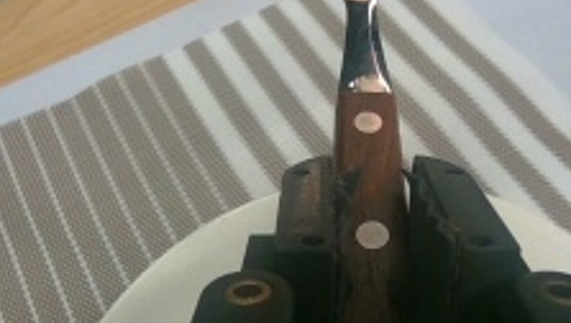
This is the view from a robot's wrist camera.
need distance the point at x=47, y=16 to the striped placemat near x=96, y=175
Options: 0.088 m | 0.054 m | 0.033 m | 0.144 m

0.144 m

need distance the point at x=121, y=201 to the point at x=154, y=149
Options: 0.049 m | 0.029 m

0.029 m

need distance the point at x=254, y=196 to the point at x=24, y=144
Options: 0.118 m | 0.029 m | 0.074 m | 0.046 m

0.118 m

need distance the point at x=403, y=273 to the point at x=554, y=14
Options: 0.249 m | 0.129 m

0.249 m

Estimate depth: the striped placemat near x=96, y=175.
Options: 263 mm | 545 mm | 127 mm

263 mm

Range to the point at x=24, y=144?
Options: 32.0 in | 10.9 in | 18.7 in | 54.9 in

10.9 in

